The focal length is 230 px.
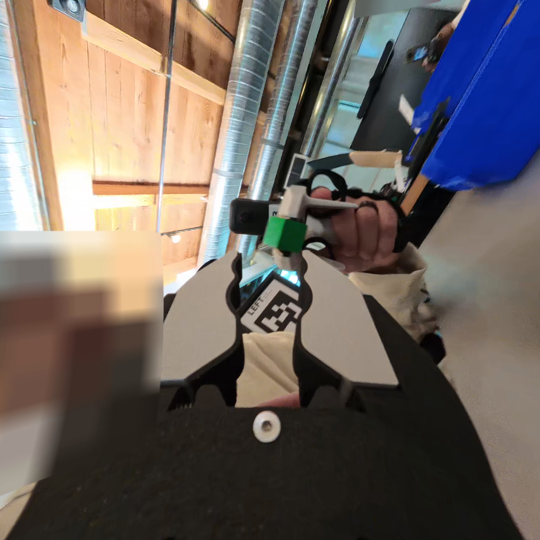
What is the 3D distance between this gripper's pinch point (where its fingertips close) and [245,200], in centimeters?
16.2

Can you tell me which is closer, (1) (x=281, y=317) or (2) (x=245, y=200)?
(2) (x=245, y=200)

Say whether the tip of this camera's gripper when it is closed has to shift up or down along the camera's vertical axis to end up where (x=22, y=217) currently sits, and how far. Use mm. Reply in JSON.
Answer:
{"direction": "up", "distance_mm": 299}

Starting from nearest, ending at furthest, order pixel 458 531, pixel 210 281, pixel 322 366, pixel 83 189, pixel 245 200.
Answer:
pixel 458 531 < pixel 322 366 < pixel 210 281 < pixel 245 200 < pixel 83 189

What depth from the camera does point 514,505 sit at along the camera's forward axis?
0.109 metres

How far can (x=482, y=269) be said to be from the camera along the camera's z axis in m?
0.253

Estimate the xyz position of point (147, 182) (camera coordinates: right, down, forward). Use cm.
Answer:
(-151.2, -108.2, 278.9)

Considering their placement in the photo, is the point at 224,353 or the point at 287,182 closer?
the point at 224,353

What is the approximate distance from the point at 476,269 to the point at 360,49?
18.329 ft

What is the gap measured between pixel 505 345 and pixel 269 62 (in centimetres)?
342.0

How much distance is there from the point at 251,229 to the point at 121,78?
2.852 metres

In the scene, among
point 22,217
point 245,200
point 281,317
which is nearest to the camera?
point 245,200

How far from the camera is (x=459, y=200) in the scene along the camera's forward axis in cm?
50.8

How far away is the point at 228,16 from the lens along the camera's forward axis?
2.657 meters

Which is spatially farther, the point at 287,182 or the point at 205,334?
the point at 287,182

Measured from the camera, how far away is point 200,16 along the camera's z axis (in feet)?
7.919

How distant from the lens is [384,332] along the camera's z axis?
7.7 centimetres

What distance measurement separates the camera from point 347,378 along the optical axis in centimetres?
6.3

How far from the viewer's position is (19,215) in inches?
52.07

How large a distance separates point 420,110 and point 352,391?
0.947 metres

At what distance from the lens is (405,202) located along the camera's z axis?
664 millimetres

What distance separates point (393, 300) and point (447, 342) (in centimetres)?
7.5

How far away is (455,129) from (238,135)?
2955 millimetres

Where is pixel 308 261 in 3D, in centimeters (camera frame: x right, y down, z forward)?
(2.0, -0.4, 11.4)

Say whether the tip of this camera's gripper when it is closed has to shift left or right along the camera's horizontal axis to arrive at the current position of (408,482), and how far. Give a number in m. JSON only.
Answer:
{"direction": "right", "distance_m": 0.026}

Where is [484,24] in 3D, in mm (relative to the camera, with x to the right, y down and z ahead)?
(562, -643, 593)

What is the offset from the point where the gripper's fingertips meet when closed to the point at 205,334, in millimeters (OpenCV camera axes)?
(-21, 31, -69)
